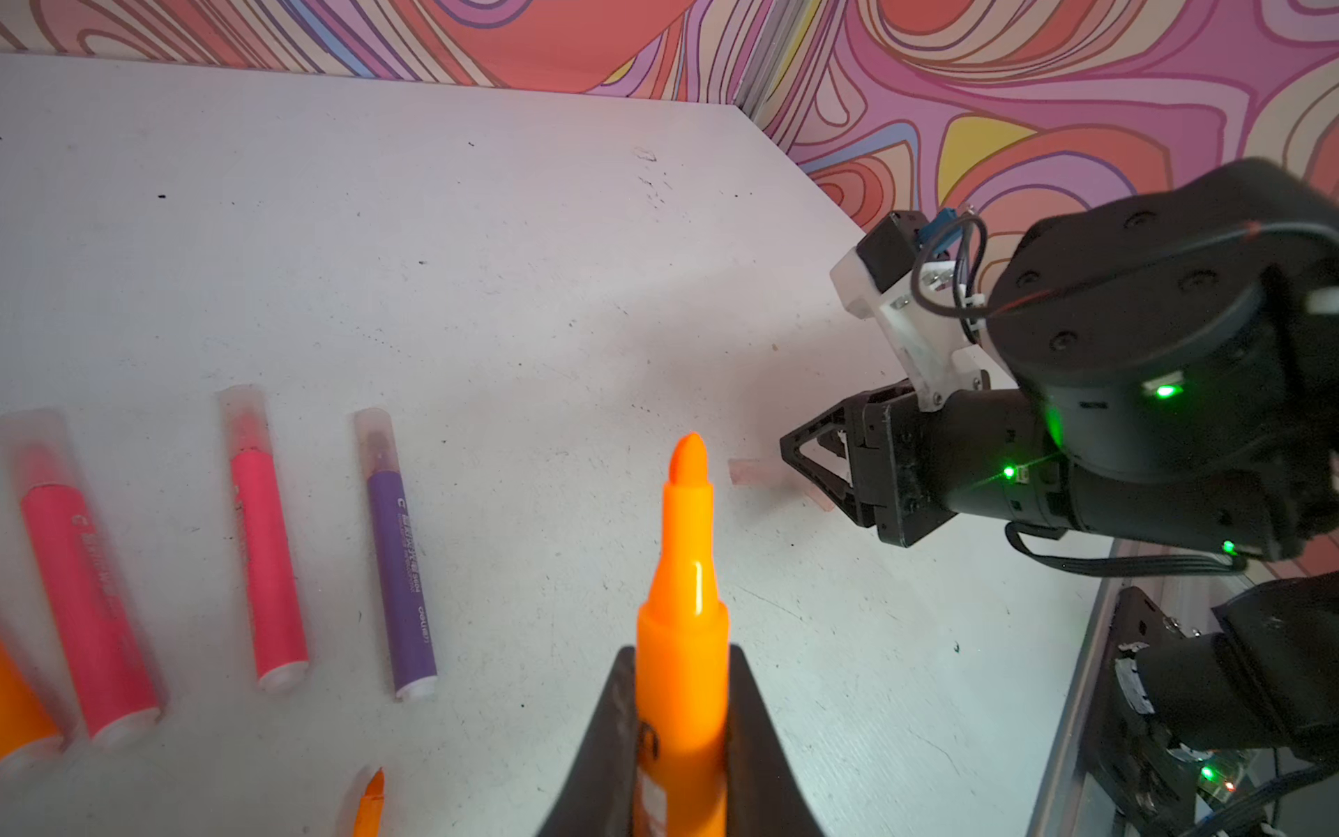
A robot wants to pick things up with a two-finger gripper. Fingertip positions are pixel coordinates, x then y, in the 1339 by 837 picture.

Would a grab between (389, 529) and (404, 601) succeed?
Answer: No

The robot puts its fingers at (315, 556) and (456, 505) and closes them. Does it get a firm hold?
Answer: Yes

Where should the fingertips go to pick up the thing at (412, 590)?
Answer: [[344, 554], [436, 529]]

